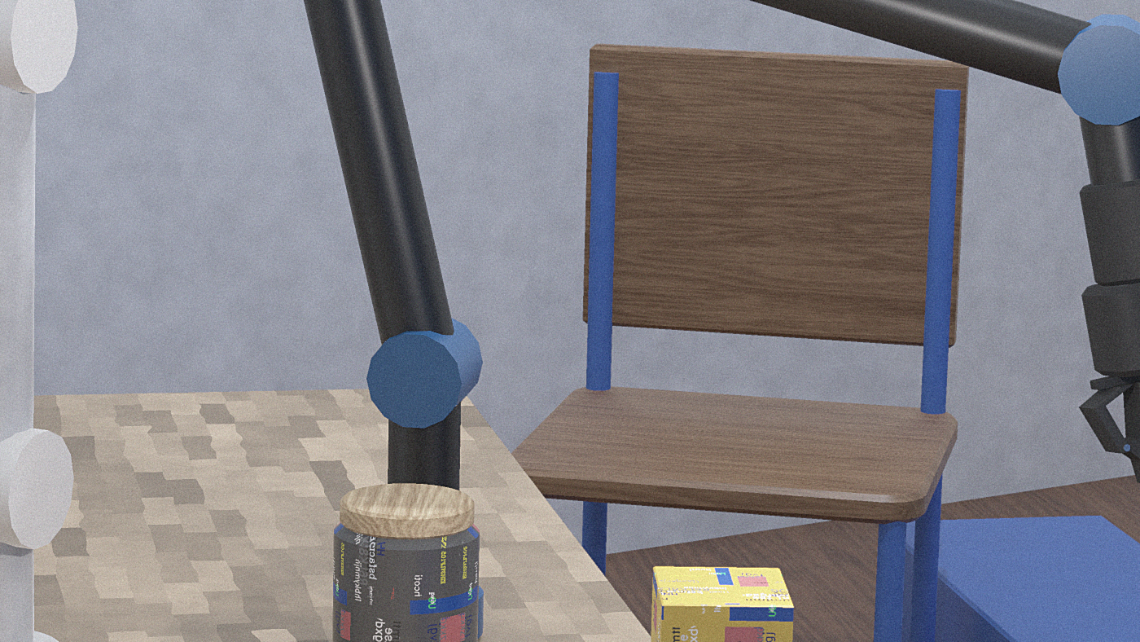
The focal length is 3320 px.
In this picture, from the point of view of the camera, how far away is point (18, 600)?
6.648 ft

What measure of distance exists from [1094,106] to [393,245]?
455 mm

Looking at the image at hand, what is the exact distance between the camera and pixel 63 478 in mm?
2036

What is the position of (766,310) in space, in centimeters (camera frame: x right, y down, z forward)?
(22.0, -1.2, 371.2)

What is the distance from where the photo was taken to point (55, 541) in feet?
7.965

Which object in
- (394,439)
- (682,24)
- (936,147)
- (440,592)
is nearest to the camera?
(440,592)

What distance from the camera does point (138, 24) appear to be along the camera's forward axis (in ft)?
13.951

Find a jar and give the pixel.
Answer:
(405, 565)

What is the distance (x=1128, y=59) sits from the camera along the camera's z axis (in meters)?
2.050

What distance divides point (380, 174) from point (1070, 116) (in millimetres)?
3151

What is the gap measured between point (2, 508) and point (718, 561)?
112.74 inches

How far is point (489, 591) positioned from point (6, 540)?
43.3 centimetres

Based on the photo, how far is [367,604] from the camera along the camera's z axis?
1.986 metres

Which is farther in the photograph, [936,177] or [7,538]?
[936,177]

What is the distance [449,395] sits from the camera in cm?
214.5

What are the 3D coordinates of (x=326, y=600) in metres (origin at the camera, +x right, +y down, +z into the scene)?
(-0.168, 0.193, 2.295)

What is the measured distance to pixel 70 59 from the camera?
1.995 m

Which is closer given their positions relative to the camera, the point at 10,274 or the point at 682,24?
the point at 10,274
